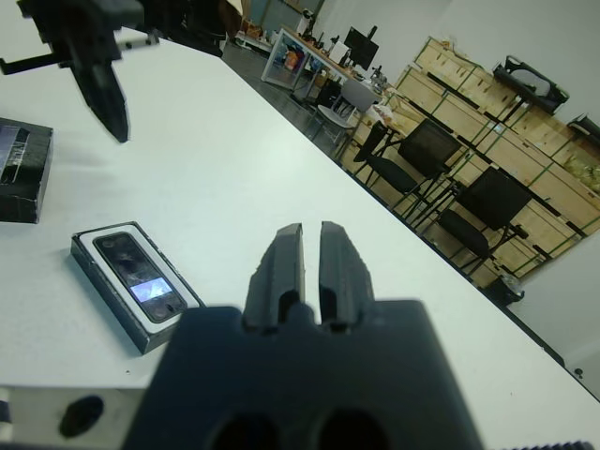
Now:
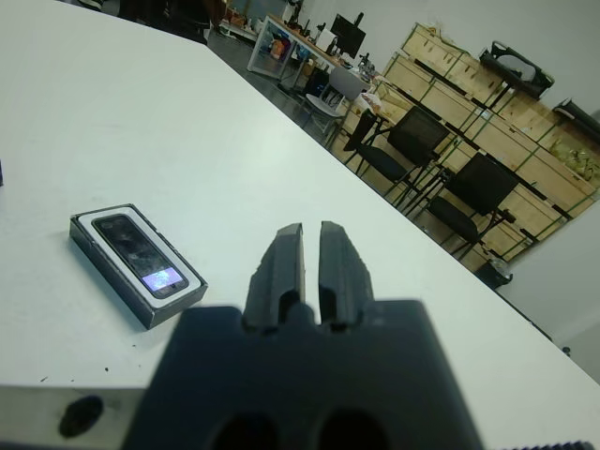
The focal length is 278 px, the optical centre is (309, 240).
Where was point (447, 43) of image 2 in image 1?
[460, 57]
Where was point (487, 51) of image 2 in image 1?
[501, 65]
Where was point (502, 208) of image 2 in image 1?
[514, 223]
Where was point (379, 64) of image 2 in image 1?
[391, 76]
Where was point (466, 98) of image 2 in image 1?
[478, 112]
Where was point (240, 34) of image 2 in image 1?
[255, 45]
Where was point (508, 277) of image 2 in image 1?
[520, 295]
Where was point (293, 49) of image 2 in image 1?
[307, 60]
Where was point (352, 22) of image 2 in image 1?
[366, 35]
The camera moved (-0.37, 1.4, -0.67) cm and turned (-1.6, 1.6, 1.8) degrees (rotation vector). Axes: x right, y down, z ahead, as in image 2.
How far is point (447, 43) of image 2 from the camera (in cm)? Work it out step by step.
Same point in image 1: (460, 57)
Lens distortion: small
With the camera's turn undone = (460, 57) rotated by (1.6, -1.6, -1.8) degrees = (447, 44)
Shift in y = 44 − 43 = 1 px, too small to triangulate
Depth ≈ 243.9 cm
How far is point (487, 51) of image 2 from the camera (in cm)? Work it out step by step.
Same point in image 1: (501, 65)
Lens distortion: small
With the camera's turn undone = (501, 65) rotated by (1.6, -1.6, -1.8) degrees = (487, 51)
Shift in x = 487 − 487 = 0 px, too small to triangulate
Depth ≈ 219.8 cm
